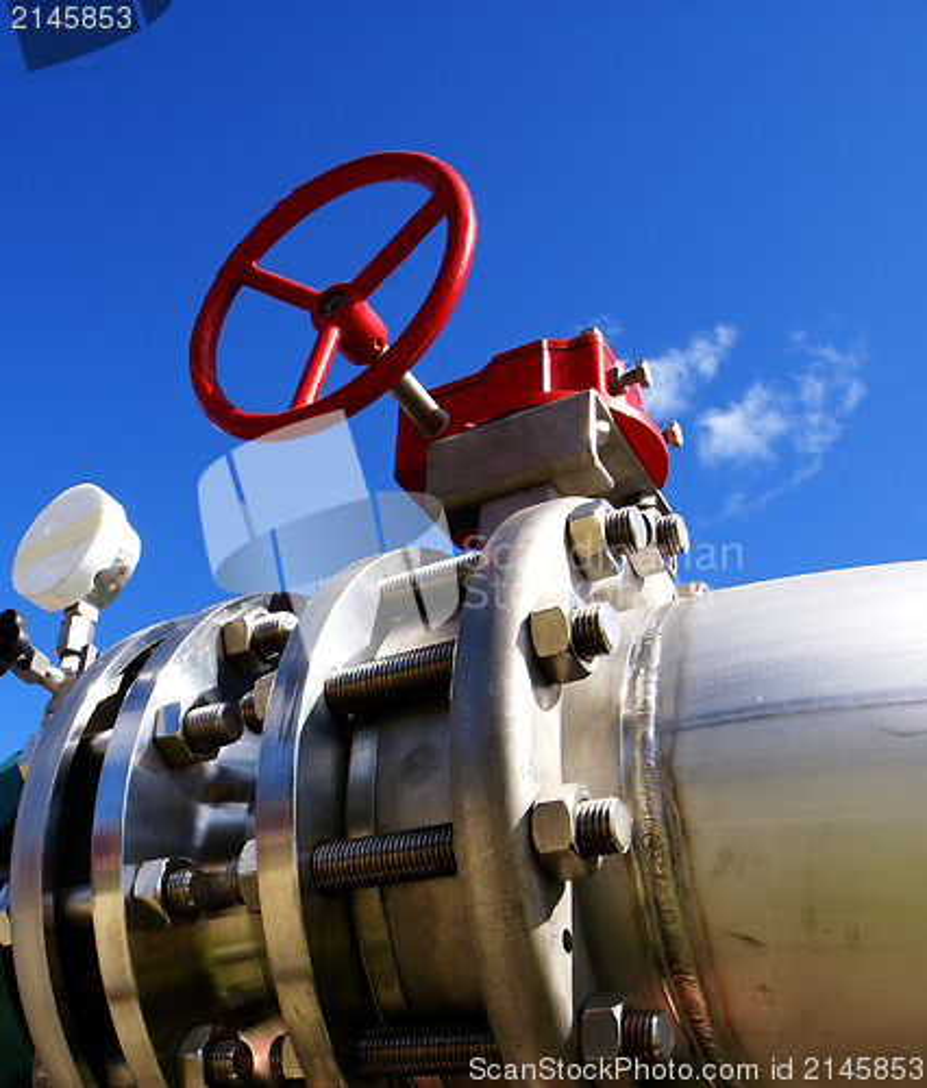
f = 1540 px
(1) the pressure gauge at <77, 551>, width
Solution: I'd put it at 6.6 centimetres.
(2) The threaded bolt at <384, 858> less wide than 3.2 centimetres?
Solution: Yes
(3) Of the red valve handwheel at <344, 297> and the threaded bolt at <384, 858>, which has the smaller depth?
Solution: Pretty sure it's the threaded bolt.
